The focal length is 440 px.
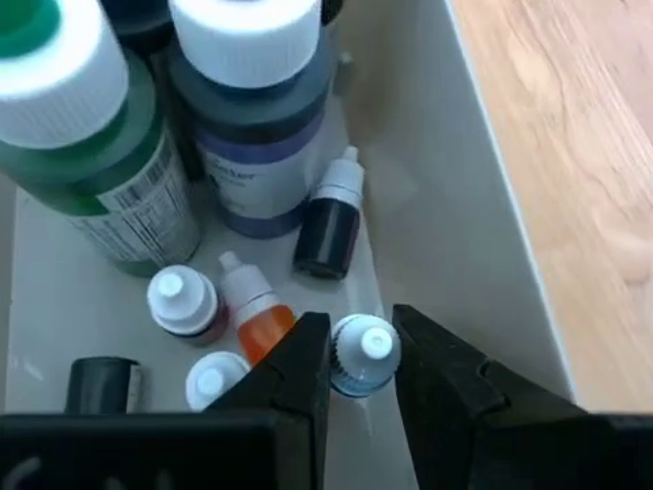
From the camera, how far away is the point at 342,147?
17.8cm

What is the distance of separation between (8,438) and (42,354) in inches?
4.91

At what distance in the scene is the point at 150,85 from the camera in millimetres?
91

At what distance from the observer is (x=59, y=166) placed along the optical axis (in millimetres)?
85

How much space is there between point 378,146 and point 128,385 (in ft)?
0.37

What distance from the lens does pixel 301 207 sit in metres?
0.15

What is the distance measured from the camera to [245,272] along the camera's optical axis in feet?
0.46

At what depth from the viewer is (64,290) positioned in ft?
0.48

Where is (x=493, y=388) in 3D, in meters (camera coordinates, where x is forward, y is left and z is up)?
(0.065, -0.025, -0.021)

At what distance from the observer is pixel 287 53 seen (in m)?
0.08

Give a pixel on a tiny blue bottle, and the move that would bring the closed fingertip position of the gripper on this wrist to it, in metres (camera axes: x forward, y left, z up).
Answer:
(359, 357), offset (-0.023, 0.002, -0.003)

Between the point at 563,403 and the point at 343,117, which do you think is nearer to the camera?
the point at 563,403

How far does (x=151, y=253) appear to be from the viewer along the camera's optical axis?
5.12 inches

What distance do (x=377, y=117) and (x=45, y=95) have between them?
10.9 centimetres

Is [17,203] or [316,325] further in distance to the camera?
[17,203]

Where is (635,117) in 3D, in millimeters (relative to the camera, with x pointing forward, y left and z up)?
(206, -144, 59)

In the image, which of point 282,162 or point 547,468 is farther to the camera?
point 282,162

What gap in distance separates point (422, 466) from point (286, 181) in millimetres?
78
